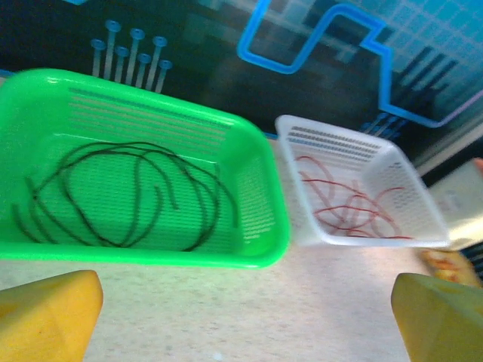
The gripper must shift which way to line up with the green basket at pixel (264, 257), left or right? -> right
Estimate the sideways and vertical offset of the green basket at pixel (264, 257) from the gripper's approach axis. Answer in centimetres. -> right by 2.3, down by 17.8
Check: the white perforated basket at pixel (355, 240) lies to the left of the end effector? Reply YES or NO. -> NO
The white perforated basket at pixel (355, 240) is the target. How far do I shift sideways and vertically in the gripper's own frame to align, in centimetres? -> right by 16.5, down by 20.8
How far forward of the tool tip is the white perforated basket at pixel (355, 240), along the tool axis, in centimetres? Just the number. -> 28.8
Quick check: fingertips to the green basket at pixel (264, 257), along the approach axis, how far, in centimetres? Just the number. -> 21.5
